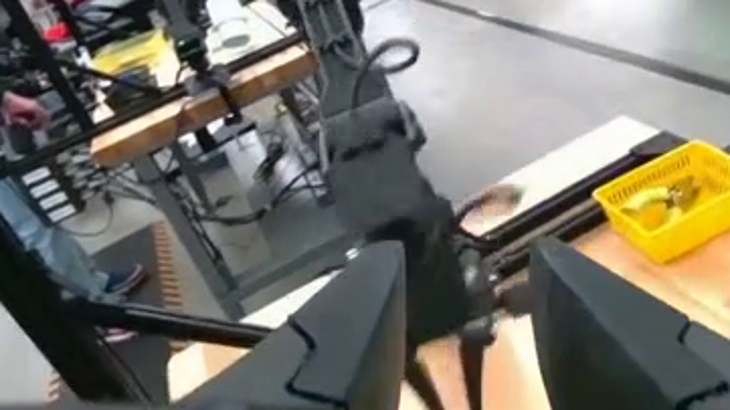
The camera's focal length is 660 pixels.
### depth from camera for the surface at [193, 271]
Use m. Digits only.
2.66

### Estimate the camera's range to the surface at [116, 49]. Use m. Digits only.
2.65

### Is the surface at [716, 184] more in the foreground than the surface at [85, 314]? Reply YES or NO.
NO.

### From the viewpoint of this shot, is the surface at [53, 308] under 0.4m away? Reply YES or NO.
NO.

